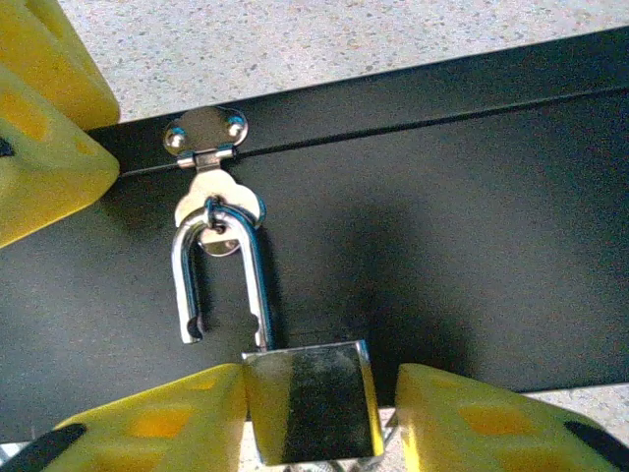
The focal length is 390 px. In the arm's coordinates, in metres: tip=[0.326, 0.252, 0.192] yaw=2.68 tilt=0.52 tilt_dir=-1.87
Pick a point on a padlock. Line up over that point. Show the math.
Padlock: at (310, 403)
Spot straight below the gripper: (321, 382)
Offset right in the image ≈ -0.002 m
Offset up in the image ≈ -0.001 m
Image right, in the arm's axes = (cos(yaw), sin(yaw)) = (cos(2.68), sin(2.68)) = (-0.895, 0.445)
Image up, in the arm's axes = (-sin(yaw), cos(yaw)) = (-0.445, -0.895)
Move = offset right × image right + offset up × image up = -0.002 × (-0.895, 0.445) + (-0.001) × (-0.445, -0.895) = (0.002, 0.000) m
Goal = tip + move = (0.326, 0.252) + (0.002, 0.000) = (0.328, 0.252) m
Length of the move = √(0.002² + 0.000²) = 0.002 m
Lined up already (within 0.02 m)? 0.002 < 0.02, so yes
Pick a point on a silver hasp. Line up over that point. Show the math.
Silver hasp: at (218, 192)
Spot straight below the gripper: (321, 382)
Offset right in the image ≈ -0.025 m
Offset up in the image ≈ 0.048 m
Image right, in the arm's axes = (cos(yaw), sin(yaw)) = (cos(2.68), sin(2.68)) = (-0.895, 0.445)
Image up, in the arm's axes = (-sin(yaw), cos(yaw)) = (-0.445, -0.895)
Move = offset right × image right + offset up × image up = -0.025 × (-0.895, 0.445) + 0.048 × (-0.445, -0.895) = (0.001, -0.054) m
Goal = tip + move = (0.326, 0.252) + (0.001, -0.054) = (0.327, 0.198) m
Length of the move = √(0.001² + (-0.054)²) = 0.054 m
Lined up already (within 0.02 m)? 0.054 ≥ 0.02, so no
